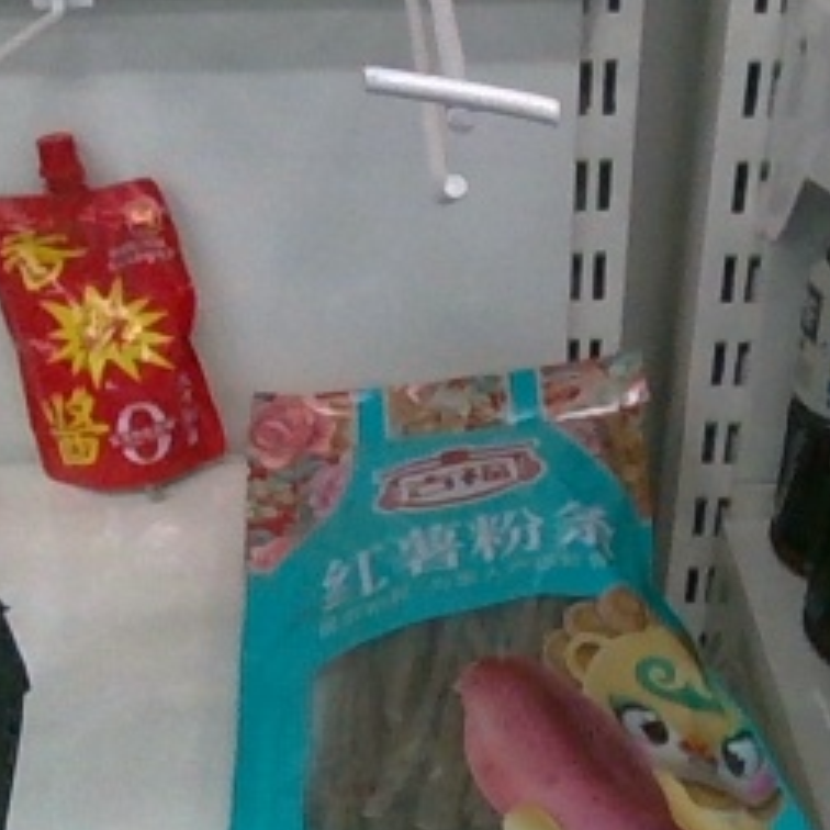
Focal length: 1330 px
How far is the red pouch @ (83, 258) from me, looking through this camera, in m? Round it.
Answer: 0.62m
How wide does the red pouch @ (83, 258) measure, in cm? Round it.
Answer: 9cm
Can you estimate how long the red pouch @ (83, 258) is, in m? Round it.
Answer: 0.18m
